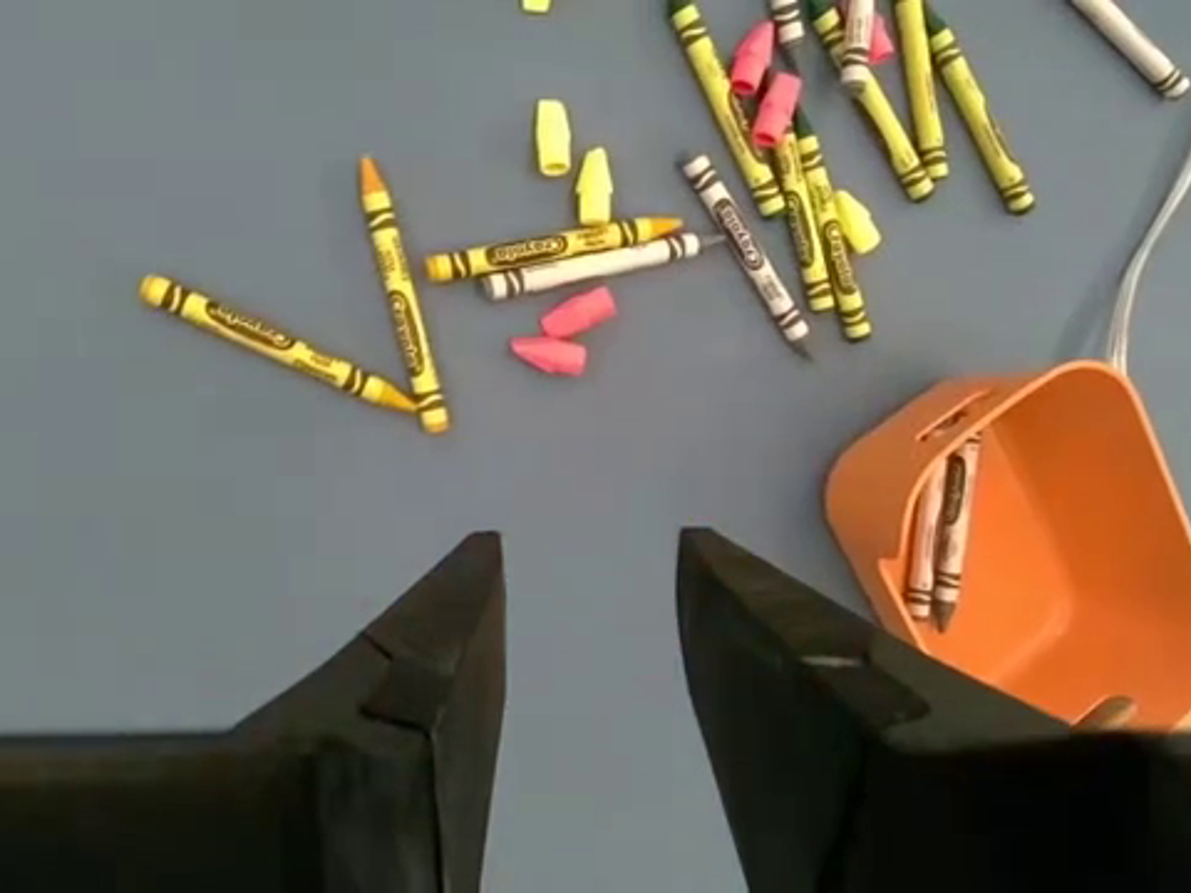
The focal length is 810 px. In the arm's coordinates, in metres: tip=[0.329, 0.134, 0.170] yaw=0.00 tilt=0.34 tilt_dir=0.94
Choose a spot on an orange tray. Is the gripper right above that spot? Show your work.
Orange tray: pixel (1033, 537)
Where the gripper would land: (443, 458)
Error right in the image ~ 0.254 m
Error up in the image ~ -0.040 m
Image right, in the arm's axes = (cos(yaw), sin(yaw)) = (cos(0.00), sin(0.00)) = (1.000, 0.000)
Image up, in the arm's axes = (-sin(yaw), cos(yaw)) = (0.000, 1.000)
Move = error right * image right + error up * image up = 0.254 * (1.000, 0.000) + (-0.040) * (0.000, 1.000) = (0.254, -0.040) m
Target = tip + move = (0.329, 0.134) + (0.254, -0.040) = (0.583, 0.094) m
Length of the move = sqrt(0.254**2 + (-0.040)**2) = 0.257 m
Lined up (within 0.02 m)? 0.257 >= 0.02, so no
